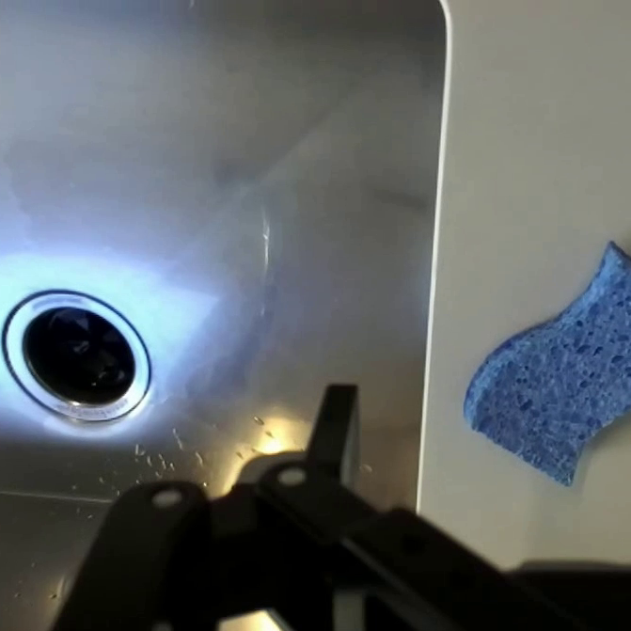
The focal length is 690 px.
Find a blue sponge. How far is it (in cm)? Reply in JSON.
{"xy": [597, 363], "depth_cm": 32.5}
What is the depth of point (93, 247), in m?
0.506
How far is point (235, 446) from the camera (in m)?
0.577
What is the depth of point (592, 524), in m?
0.380
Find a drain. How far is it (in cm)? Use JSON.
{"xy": [70, 341], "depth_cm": 55.9}
